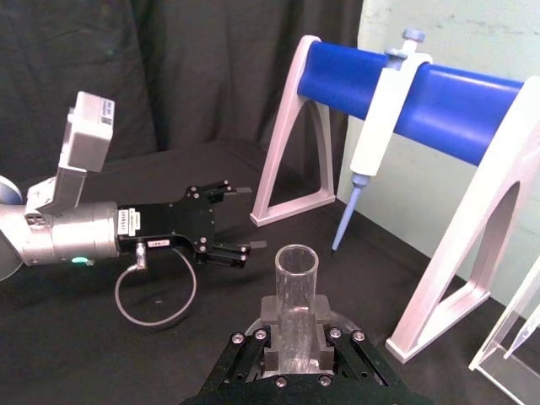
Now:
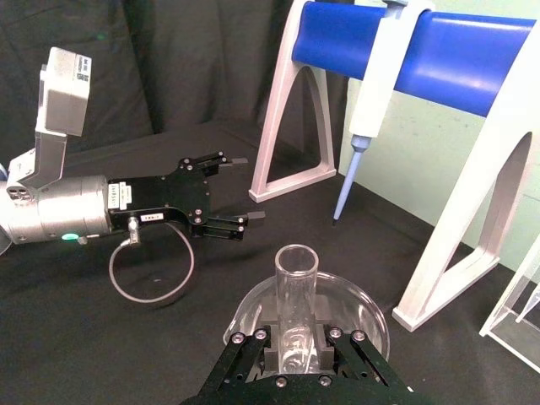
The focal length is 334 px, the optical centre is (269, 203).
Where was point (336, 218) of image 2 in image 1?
[334, 248]
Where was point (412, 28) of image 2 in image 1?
[411, 78]
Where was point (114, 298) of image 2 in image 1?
[117, 319]
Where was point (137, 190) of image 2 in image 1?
[146, 216]
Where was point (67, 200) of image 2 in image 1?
[79, 226]
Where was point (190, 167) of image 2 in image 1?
[196, 195]
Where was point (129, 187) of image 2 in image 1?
[138, 214]
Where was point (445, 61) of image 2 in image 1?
[441, 110]
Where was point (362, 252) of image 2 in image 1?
[358, 281]
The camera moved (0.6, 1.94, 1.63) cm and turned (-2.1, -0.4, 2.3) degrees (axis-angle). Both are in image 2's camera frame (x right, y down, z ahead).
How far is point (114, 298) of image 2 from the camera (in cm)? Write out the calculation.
In image 1: (117, 319)
Lens distortion: small
With the camera's turn undone = (117, 319) rotated by (2.1, 0.4, -2.3) degrees = (126, 311)
Parallax in y = 311 - 298 = 13 px
Pixels from centre = 311 - 203 = 108 px
Depth = (focal length · move down - pixels from centre · move ahead) / parallax = (334 · 1.94 - 108 · 1.63) / 13 = (647.96 - 176.04) / 13 = 471.92 / 13 = 36.3 cm
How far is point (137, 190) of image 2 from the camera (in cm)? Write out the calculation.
In image 1: (146, 216)
Lens distortion: small
With the camera's turn undone = (146, 216) rotated by (2.1, 0.4, -2.3) degrees = (149, 209)
Parallax in y = 209 - 190 = 19 px
Pixels from centre = 209 - 203 = 6 px
Depth = (focal length · move down - pixels from centre · move ahead) / parallax = (334 · 1.94 - 6 · 1.63) / 19 = (647.96 - 9.78) / 19 = 638.18 / 19 = 33.6 cm
